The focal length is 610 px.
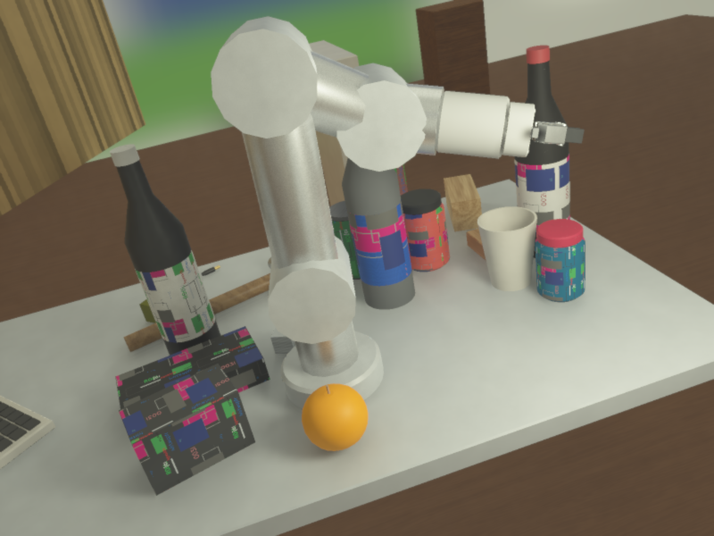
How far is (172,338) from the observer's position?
828 millimetres

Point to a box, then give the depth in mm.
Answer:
[187,427], 638 mm

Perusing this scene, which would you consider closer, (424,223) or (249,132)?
(249,132)

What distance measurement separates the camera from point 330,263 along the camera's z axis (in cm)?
65.1

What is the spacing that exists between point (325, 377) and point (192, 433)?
0.160 meters

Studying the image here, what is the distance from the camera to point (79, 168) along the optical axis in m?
4.918

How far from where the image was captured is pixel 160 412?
64.6 cm

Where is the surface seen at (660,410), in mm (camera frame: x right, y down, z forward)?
(811, 380, 1637)

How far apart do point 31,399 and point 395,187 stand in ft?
1.893

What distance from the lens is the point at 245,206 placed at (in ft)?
11.513

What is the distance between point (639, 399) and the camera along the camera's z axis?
672mm

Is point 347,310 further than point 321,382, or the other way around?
point 321,382

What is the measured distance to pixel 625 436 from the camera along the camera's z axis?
1583 mm

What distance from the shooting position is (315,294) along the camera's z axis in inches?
25.42

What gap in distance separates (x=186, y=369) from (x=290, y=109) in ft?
1.261

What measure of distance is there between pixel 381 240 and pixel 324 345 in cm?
19.6

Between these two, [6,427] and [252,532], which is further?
[6,427]

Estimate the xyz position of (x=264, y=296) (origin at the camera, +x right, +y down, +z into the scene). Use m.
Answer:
(-0.148, 0.045, 0.981)

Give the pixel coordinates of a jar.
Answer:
(560, 260)
